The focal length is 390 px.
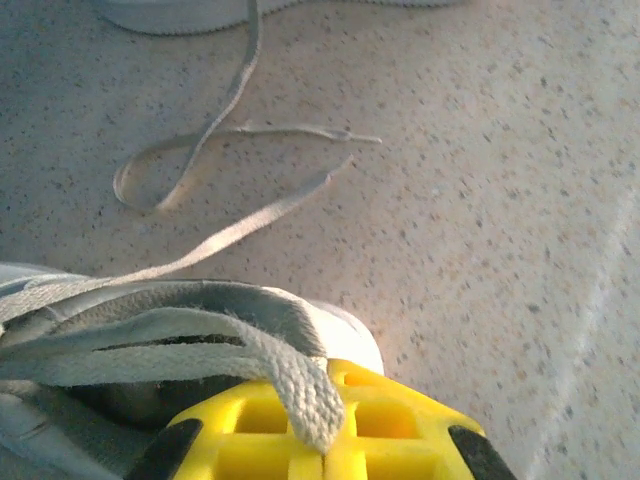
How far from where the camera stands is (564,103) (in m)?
0.21

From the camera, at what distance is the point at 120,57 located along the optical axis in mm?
270

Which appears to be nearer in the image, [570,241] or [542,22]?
[570,241]

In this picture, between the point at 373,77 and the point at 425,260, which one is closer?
the point at 425,260

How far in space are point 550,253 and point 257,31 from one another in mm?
219

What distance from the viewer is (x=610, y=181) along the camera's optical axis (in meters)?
0.20

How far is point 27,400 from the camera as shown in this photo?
11.3 cm

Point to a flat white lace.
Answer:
[290,375]

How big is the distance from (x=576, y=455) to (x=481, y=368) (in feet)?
0.17

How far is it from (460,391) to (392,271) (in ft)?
0.22

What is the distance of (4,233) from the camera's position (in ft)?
0.83

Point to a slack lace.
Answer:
[187,169]

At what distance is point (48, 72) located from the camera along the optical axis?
279 millimetres

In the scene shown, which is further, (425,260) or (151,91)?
(151,91)

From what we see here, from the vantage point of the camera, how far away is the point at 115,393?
0.412 feet

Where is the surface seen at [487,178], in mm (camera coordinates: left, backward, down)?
(-89, -206, -32)

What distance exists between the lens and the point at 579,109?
0.21m

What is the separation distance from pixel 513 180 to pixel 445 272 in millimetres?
61

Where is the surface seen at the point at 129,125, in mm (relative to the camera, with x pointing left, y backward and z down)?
(126, -256, -75)
